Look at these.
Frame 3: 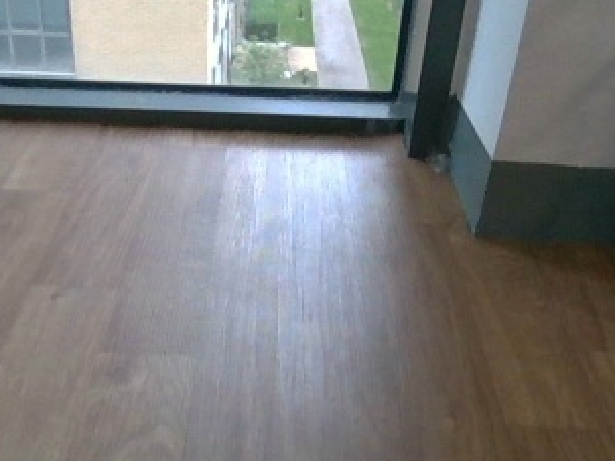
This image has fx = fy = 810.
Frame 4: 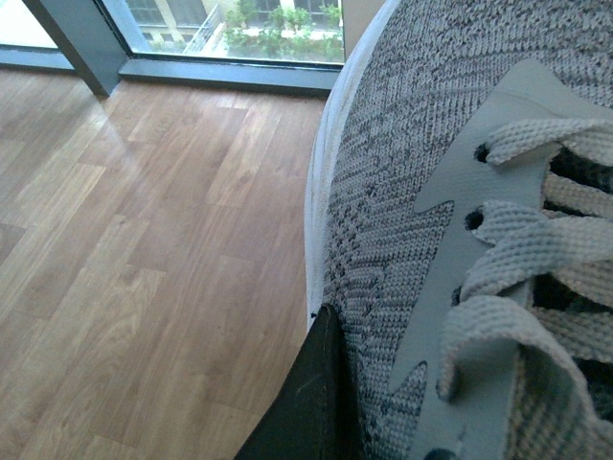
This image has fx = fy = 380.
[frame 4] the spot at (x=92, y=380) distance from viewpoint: 69.1 cm
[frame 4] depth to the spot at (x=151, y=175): 96.0 cm
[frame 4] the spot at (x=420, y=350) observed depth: 6.8 cm
